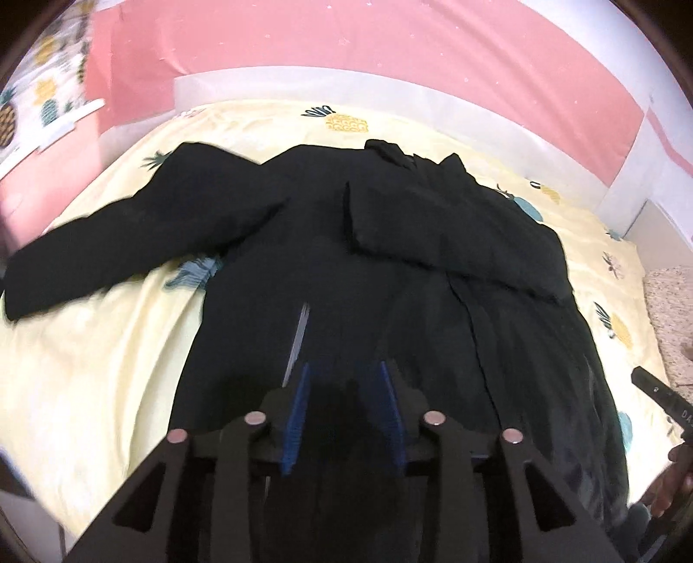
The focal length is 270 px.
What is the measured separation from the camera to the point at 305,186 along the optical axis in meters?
0.314

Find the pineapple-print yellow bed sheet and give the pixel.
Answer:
(87, 368)

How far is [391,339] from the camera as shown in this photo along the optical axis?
207mm

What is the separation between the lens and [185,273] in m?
0.234

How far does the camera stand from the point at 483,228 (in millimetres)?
254

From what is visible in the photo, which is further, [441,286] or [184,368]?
[441,286]

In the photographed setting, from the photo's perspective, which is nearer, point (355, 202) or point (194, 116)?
point (355, 202)

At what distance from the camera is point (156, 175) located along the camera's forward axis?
0.924 ft

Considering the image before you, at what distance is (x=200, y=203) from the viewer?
9.43 inches

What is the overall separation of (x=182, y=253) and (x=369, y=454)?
24.4 cm

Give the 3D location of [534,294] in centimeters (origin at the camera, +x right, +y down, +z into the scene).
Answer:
(22.8, -0.2, 25.7)

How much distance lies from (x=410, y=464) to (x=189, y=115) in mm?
899

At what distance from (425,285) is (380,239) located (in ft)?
0.200

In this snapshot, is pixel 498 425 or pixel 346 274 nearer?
pixel 498 425

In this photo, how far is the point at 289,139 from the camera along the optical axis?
47.6 cm

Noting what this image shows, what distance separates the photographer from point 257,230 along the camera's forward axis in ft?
0.859

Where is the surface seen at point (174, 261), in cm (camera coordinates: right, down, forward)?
(-17.7, -3.7, 24.0)

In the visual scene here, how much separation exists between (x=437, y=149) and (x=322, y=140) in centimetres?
27.2
